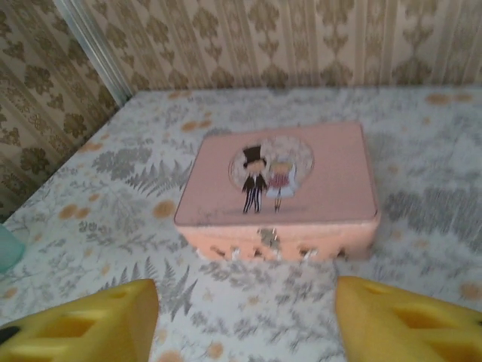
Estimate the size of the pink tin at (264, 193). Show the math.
True size ≈ 24.1 cm
Edges: (181, 197), (374, 189)
Size in pixels = sqrt((374 - 181)^2 + (197 - 189)^2) = 193 px
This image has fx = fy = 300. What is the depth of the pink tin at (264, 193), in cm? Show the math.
Distance = focal length * true size / size in pixels = 300 * 24.1 / 193 = 37.5 cm
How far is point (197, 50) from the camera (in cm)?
71.6
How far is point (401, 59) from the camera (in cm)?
55.6
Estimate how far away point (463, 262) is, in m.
0.333
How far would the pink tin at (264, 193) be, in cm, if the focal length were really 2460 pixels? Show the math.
Distance = focal length * true size / size in pixels = 2460 * 24.1 / 193 = 307.2 cm
